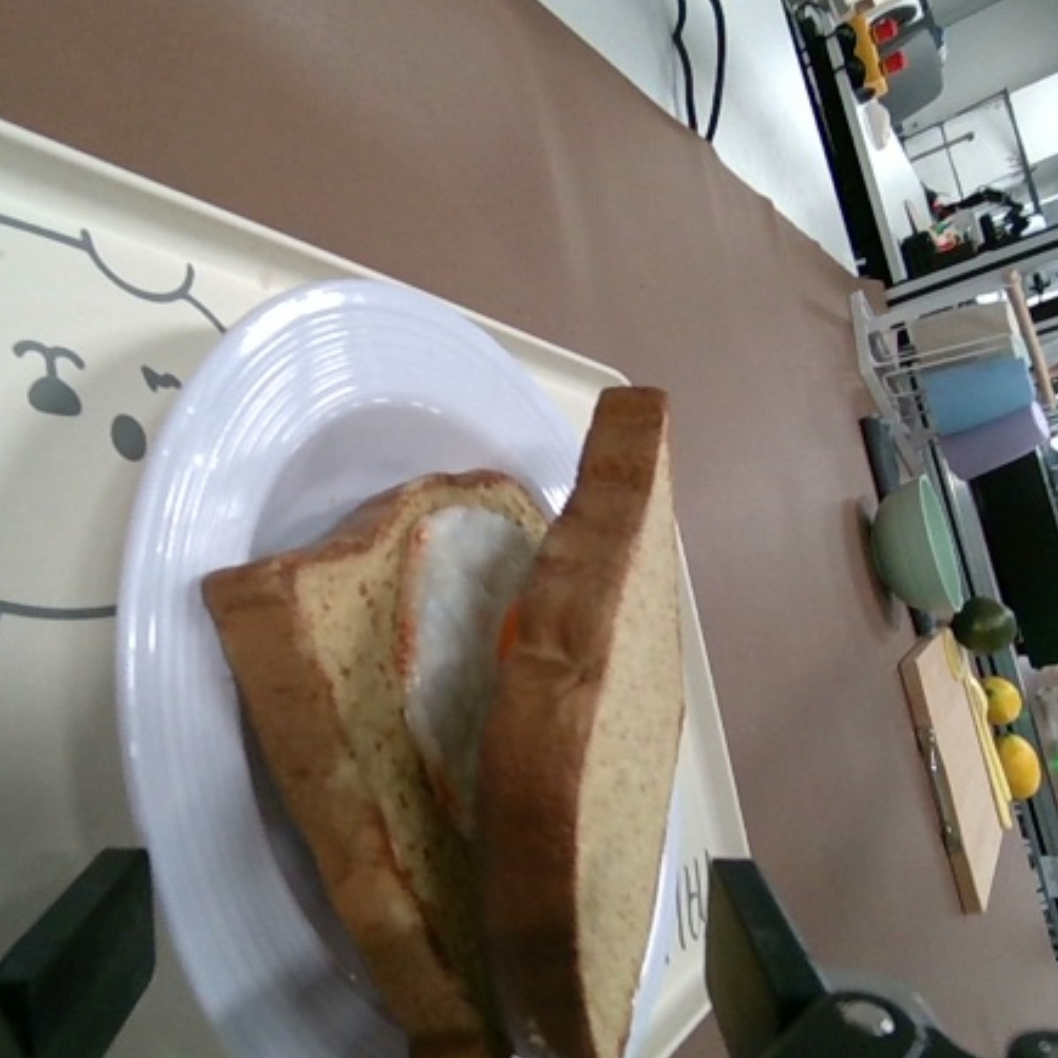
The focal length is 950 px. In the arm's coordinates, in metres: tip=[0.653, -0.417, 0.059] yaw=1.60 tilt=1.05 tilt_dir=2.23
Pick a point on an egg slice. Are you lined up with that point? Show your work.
Egg slice: pixel (463, 611)
Where the gripper would land, going straight down: (374, 914)
Offset right in the picture ≈ 0.022 m
Offset up in the picture ≈ 0.065 m
Picture right, in the arm's axes = (cos(yaw), sin(yaw)) = (cos(1.60), sin(1.60)) = (-0.029, 1.000)
Picture up, in the arm's axes = (-sin(yaw), cos(yaw)) = (-1.000, -0.029)
Move = offset right × picture right + offset up × picture up = 0.022 × (-0.029, 1.000) + 0.065 × (-1.000, -0.029) = (-0.066, 0.020) m
Target = tip + move = (0.653, -0.417) + (-0.066, 0.020) = (0.587, -0.397) m
Distance to move = √((-0.066)² + 0.020²) = 0.069 m
Lined up (within 0.02 m)? 0.069 ≥ 0.02, so no
